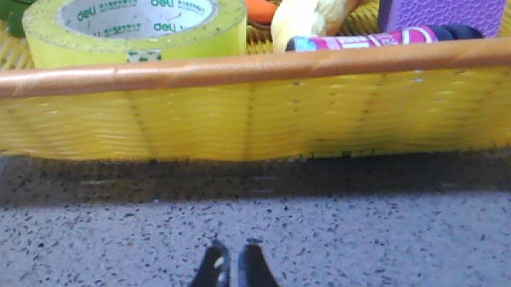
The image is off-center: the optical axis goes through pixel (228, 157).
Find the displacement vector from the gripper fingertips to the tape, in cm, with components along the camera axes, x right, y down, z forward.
-5.9, -11.6, 14.9
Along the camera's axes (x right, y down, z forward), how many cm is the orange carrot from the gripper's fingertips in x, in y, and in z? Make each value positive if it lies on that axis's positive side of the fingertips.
2.3, -13.5, 19.0
